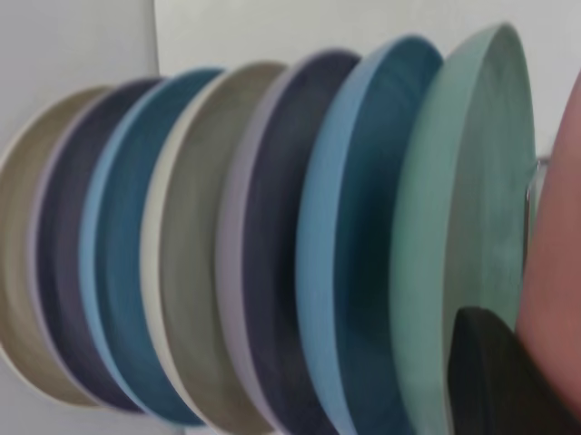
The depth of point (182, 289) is 9.2 inches.
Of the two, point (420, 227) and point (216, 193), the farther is point (216, 193).
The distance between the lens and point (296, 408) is 9.2 inches.
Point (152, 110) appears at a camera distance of 10.1 inches.
